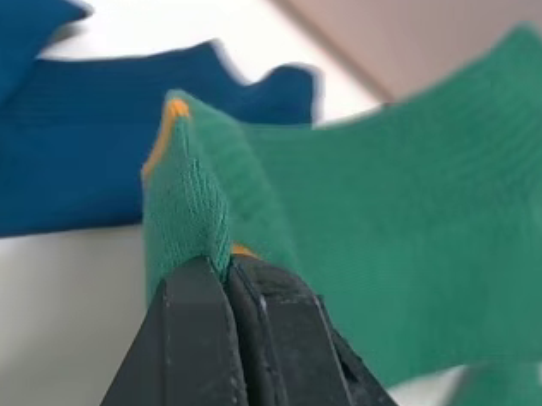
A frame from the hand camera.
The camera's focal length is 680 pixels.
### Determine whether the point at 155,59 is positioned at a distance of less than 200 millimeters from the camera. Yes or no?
no

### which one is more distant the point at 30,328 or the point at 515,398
That's the point at 515,398.

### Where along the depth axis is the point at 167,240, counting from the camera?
106 millimeters from the camera.

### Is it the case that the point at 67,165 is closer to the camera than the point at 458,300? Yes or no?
no

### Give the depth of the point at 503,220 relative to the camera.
176 millimeters.

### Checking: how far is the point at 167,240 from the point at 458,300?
Somewhere around 90 millimeters.

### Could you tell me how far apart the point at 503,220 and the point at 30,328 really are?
Just about 127 millimeters.

